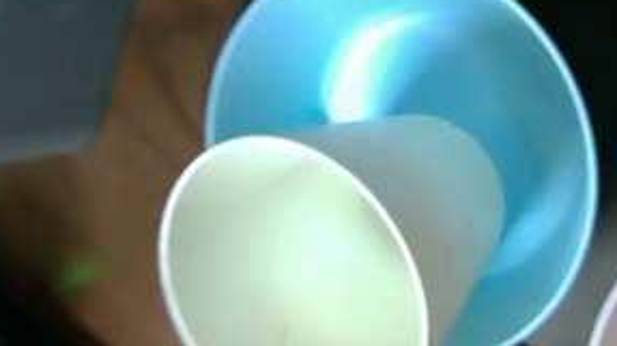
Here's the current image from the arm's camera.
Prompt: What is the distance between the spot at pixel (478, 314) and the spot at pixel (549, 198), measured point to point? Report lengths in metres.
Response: About 0.041 m apart.

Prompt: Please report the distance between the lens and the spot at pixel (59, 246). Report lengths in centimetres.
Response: The depth is 35.7 cm.

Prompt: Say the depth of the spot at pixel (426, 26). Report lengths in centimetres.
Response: 21.5 cm or so.

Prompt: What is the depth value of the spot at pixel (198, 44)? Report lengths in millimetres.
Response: Depth: 283 mm.

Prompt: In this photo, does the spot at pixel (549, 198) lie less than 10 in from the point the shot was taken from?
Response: yes

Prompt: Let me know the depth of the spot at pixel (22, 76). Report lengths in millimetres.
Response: It's 278 mm away.

